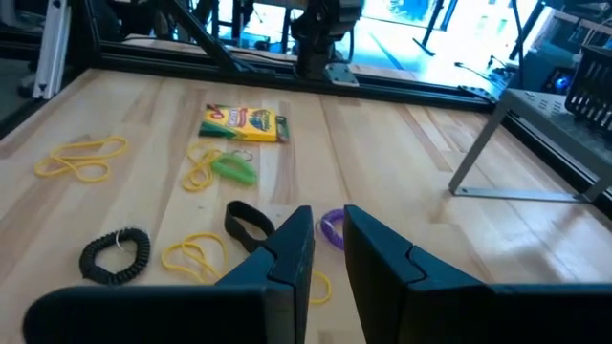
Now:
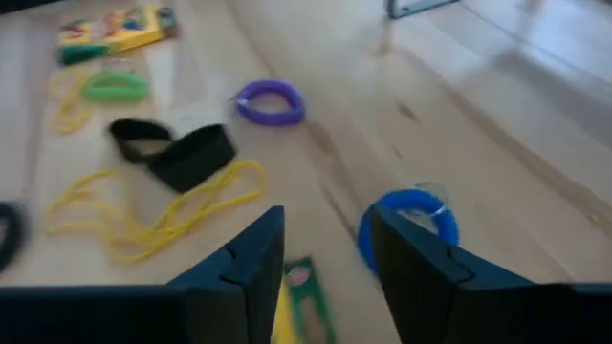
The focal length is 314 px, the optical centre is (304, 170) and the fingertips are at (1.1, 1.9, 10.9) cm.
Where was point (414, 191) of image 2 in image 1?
out of view
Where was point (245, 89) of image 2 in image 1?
[330, 211]
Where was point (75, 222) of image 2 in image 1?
[183, 266]
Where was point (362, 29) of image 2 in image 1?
[427, 194]
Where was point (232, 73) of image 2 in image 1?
[320, 189]
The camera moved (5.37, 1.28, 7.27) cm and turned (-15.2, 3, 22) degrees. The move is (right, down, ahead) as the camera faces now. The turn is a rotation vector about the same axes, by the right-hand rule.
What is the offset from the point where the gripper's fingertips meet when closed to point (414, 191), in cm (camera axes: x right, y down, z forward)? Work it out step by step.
Match in image 1: out of view, so can't triangulate
Depth by eye ≈ 18.1 cm
Right of the camera = (x - centre x) × depth / focal length = (414 - 304) × 18.1 / 314 = 6.3 cm
Down from the camera = (y - centre y) × depth / focal length = (191 - 170) × 18.1 / 314 = 1.2 cm
Offset = (right, down, depth) - fingertips = (6.3, 1.2, 18.1) - (1.1, 1.9, 10.9) = (5.2, -0.7, 7.2) cm
Would the fingertips close on that exact spot? no
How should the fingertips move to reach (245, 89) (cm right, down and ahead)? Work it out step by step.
Match in image 1: (330, 211)
Lens distortion: small
Without the rotation = (330, 211) rotated by (15.2, -3, -22) degrees = (311, 120)
Parallax in x = 311 - 245 = 66 px
Pixels from centre = 311 - 304 = 7 px
Depth = (focal length × move right - pixels from centre × move ahead) / parallax = (314 × 5.37 - 7 × 7.27) / 66 = (1686.18 - 50.89) / 66 = 1635.29 / 66 = 24.8 cm
Right of the camera = (x - centre x) × depth / focal length = (245 - 304) × 24.8 / 314 = -4.7 cm
Down from the camera = (y - centre y) × depth / focal length = (89 - 170) × 24.8 / 314 = -6.4 cm
Offset = (right, down, depth) - fingertips = (-4.7, -6.4, 24.8) - (1.1, 1.9, 10.9) = (-5.8, -8.3, 13.9) cm
Would the fingertips close on that exact spot? no
